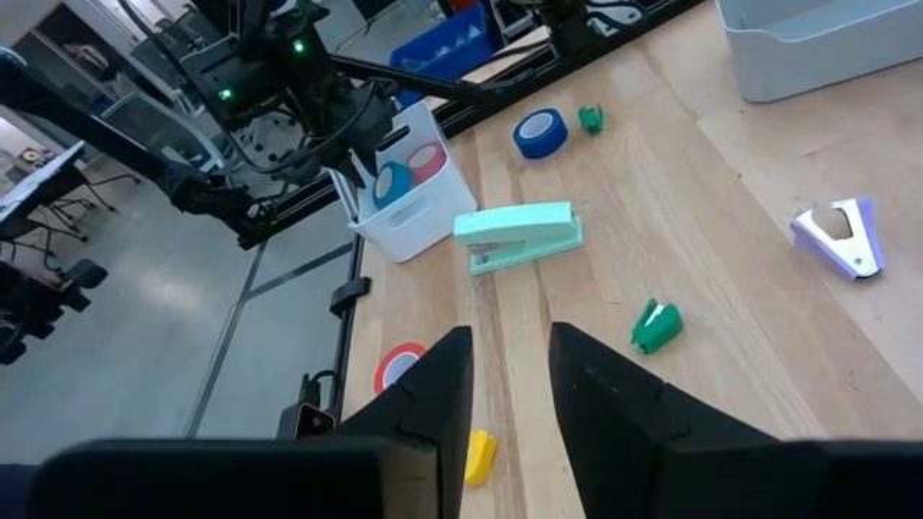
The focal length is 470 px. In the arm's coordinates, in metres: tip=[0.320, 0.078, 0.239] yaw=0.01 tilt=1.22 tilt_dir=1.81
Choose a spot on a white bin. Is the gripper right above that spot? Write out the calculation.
White bin: at (411, 216)
Where the gripper would land: below the image
Offset right in the image: about -0.183 m
Offset up in the image: about 0.337 m
Image right, in the arm's axes = (cos(yaw), sin(yaw)) = (cos(0.01), sin(0.01)) = (1.000, 0.010)
Image up, in the arm's axes = (-sin(yaw), cos(yaw)) = (-0.010, 1.000)
Move = offset right * image right + offset up * image up = -0.183 * (1.000, 0.010) + 0.337 * (-0.010, 1.000) = (-0.186, 0.335) m
Target = tip + move = (0.320, 0.078) + (-0.186, 0.335) = (0.134, 0.413) m
Distance to move = sqrt((-0.186)^2 + 0.335^2) = 0.383 m
Lined up (within 0.02 m)? 0.383 >= 0.02, so no
